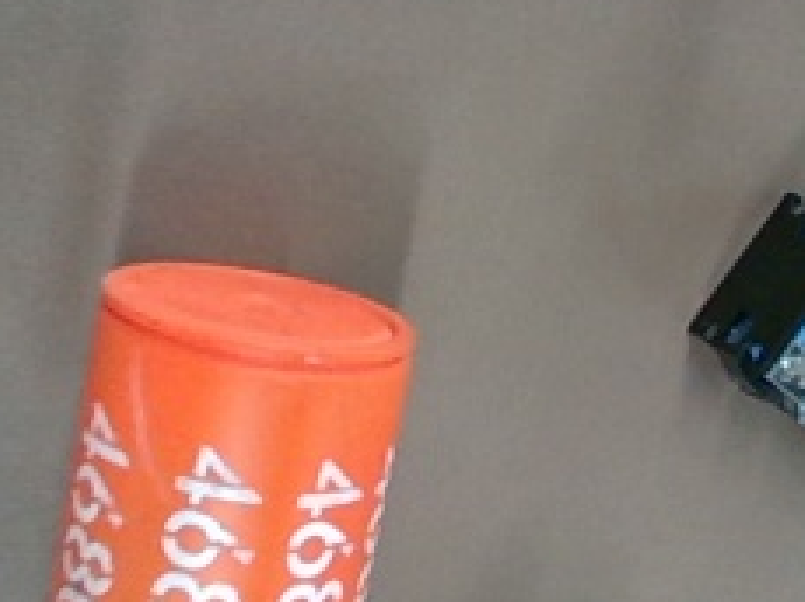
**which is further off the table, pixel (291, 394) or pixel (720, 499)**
It's pixel (291, 394).

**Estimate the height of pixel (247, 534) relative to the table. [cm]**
Its height is 4.1 cm.

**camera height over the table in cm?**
The camera is at 21.3 cm.

